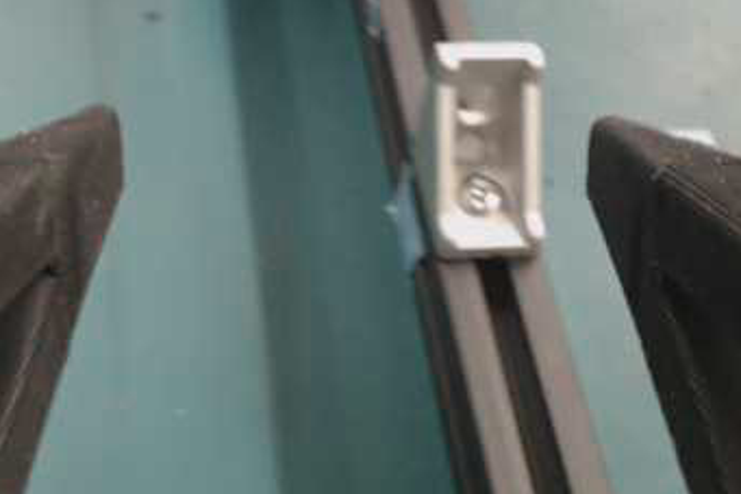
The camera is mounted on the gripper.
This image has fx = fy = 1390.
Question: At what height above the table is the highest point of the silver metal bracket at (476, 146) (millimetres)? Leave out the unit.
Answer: 63

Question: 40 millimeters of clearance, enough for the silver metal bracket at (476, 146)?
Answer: Yep

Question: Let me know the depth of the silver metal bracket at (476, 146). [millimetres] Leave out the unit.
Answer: 256

